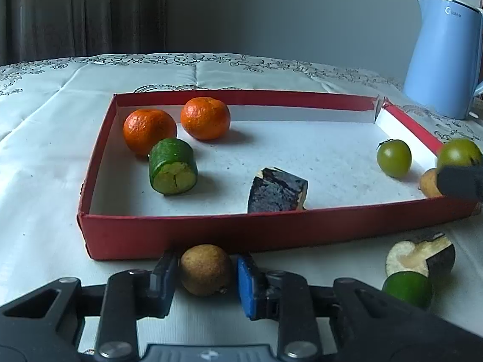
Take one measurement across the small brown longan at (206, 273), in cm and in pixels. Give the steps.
Physical size ~ 2.6 cm
Opposite edges: (206, 244), (206, 296)
Apparent size = 296 - 244 = 52 px
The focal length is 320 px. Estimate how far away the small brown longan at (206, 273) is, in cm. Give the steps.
Distance from the camera = focal length * physical size / apparent size = 320 * 2.6 / 52 = 16.0 cm
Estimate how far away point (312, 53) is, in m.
1.10
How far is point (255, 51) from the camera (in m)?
1.17
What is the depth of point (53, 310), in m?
0.07
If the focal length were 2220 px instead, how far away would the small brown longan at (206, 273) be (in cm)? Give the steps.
Distance from the camera = focal length * physical size / apparent size = 2220 * 2.6 / 52 = 111.0 cm
